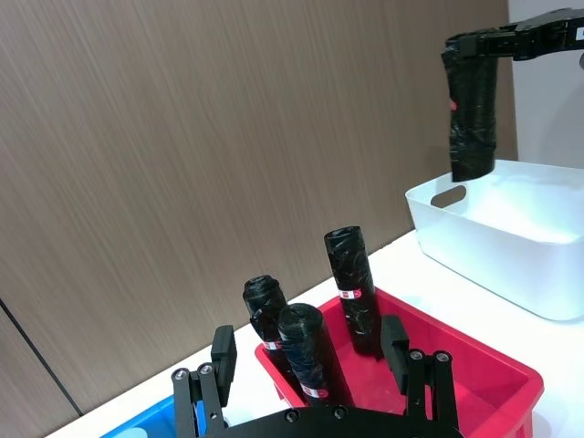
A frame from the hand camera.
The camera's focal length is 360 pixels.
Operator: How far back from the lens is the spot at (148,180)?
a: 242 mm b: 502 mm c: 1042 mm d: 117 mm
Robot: b
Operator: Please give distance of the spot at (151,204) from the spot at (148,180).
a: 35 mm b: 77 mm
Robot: a
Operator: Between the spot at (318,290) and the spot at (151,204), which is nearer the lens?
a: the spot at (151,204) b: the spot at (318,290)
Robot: a
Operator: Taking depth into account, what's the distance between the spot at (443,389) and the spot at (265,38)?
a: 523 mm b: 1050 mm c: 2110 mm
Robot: a
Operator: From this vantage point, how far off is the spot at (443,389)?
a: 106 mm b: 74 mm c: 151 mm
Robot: c
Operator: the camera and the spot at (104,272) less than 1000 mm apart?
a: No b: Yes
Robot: b
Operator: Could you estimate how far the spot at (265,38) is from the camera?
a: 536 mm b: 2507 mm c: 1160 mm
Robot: a
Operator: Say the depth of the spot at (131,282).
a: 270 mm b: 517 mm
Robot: b
